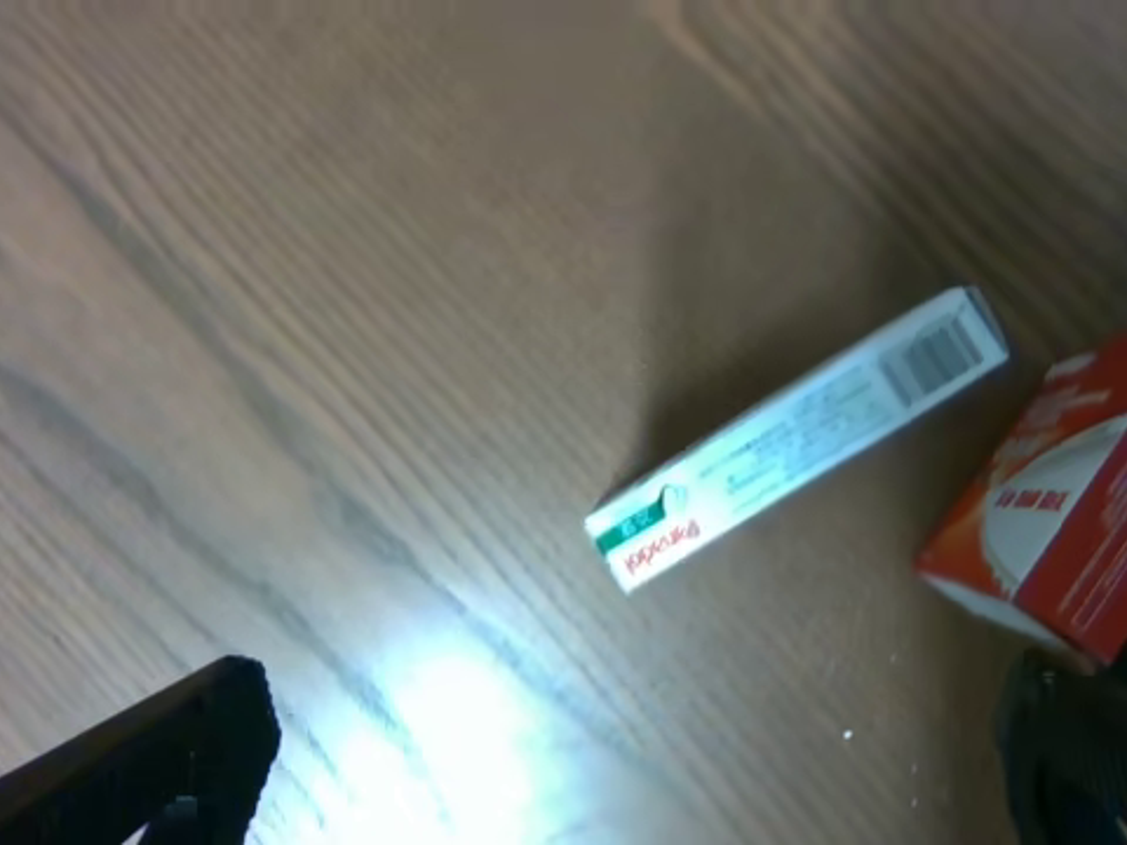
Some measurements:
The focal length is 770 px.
What's the camera depth reading for the red box at (1111,480) (centimetres)? Digits only. 17.8
Check whether the width of the white-green box at (801,440) is under 1 centimetre. Yes or no? No.
What's the depth of the white-green box at (801,440) in this frame (centimetres)? Digits only. 20.2
How much does the white-green box at (801,440) measure along its longest side (centimetres)? Digits only. 12.2
Find the real distance, not the image one, between the white-green box at (801,440) and the red box at (1111,480). Answer in centimetres. Digits only. 7.2
